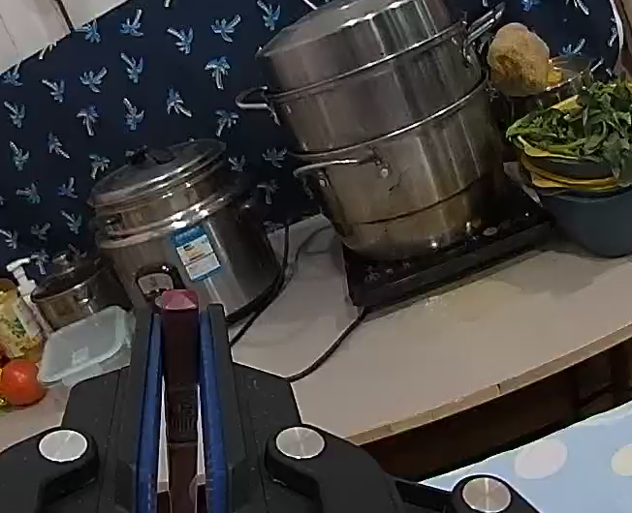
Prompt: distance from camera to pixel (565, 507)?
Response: Its depth is about 17.1 inches.

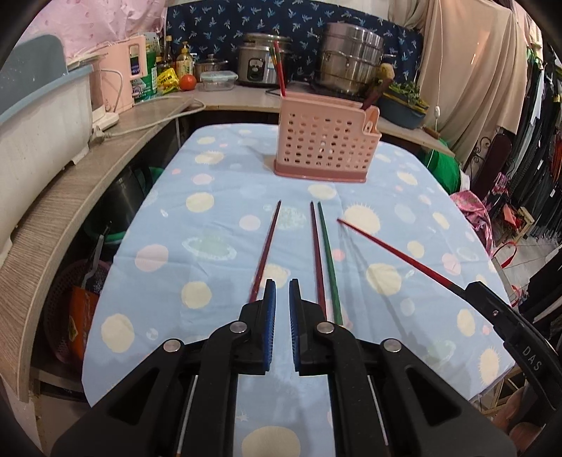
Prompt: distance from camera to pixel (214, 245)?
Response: Its depth is about 10.5 inches.

